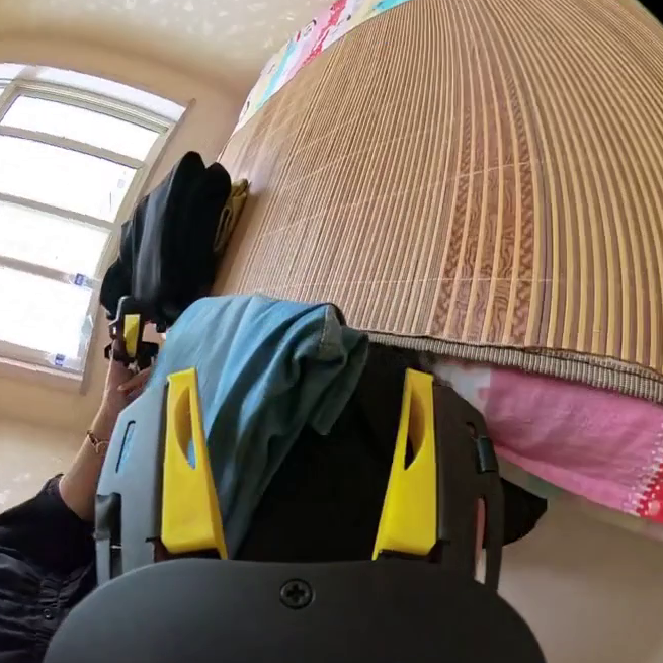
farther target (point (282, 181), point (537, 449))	Point (282, 181)
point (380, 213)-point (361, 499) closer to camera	Point (361, 499)
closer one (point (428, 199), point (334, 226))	Point (428, 199)
